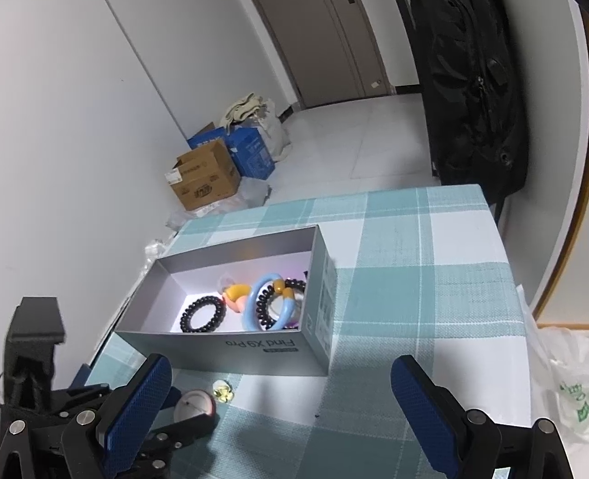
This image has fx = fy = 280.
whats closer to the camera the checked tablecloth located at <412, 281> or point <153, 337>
Point <153, 337>.
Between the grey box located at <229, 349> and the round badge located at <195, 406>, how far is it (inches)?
2.8 inches.
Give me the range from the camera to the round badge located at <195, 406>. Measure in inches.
7.4 inches.
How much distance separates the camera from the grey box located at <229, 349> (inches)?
6.9 inches.
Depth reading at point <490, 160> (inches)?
13.3 inches.
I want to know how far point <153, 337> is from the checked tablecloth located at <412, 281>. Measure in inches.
8.4 inches.
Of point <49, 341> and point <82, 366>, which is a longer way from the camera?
Point <82, 366>.
